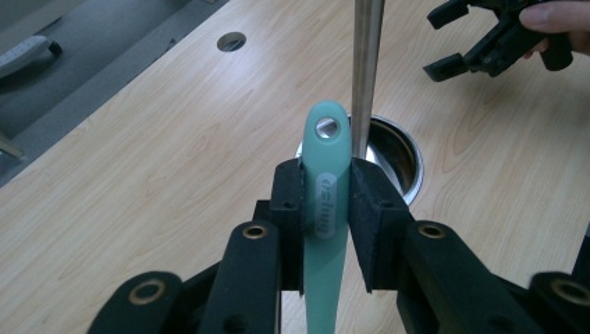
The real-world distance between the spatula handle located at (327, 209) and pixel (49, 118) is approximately 1708mm.
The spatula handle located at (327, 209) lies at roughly 110mm from the camera.
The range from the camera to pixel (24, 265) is 346mm.
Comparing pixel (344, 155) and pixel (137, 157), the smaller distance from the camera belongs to pixel (344, 155).
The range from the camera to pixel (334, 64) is 435mm.
